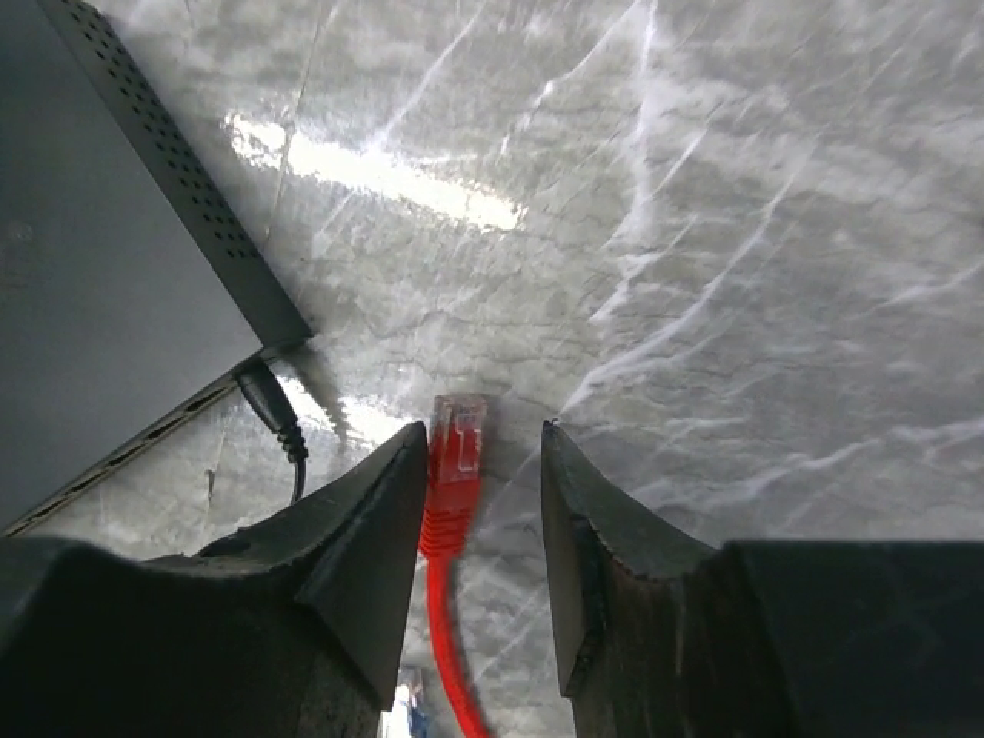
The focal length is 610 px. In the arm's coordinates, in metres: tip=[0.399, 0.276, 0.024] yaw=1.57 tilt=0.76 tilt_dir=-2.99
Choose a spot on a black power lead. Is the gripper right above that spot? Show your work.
Black power lead: pixel (257, 383)
Spot straight below the gripper: (482, 440)
Offset right in the picture ≈ -0.053 m
Offset up in the picture ≈ 0.014 m
Picture right, in the arm's axes = (cos(yaw), sin(yaw)) = (cos(1.57), sin(1.57)) = (0.001, 1.000)
Picture up, in the arm's axes = (-sin(yaw), cos(yaw)) = (-1.000, 0.001)
Move = offset right · picture right + offset up · picture up = -0.053 · (0.001, 1.000) + 0.014 · (-1.000, 0.001) = (-0.014, -0.053) m
New position = tip + move = (0.399, 0.276) + (-0.014, -0.053) = (0.385, 0.223) m
Distance to move = √((-0.014)² + (-0.053)²) = 0.055 m
Lined up (within 0.02 m)? 0.055 ≥ 0.02, so no
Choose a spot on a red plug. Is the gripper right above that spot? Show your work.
Red plug: pixel (458, 415)
Spot straight below the gripper: (482, 440)
Offset right in the picture ≈ -0.005 m
Offset up in the picture ≈ 0.007 m
Picture right, in the arm's axes = (cos(yaw), sin(yaw)) = (cos(1.57), sin(1.57)) = (0.001, 1.000)
Picture up, in the arm's axes = (-sin(yaw), cos(yaw)) = (-1.000, 0.001)
Move = offset right · picture right + offset up · picture up = -0.005 · (0.001, 1.000) + 0.007 · (-1.000, 0.001) = (-0.007, -0.005) m
New position = tip + move = (0.399, 0.276) + (-0.007, -0.005) = (0.392, 0.271) m
Distance to move = √((-0.007)² + (-0.005)²) = 0.009 m
Lined up (within 0.02 m)? 0.009 < 0.02, so yes
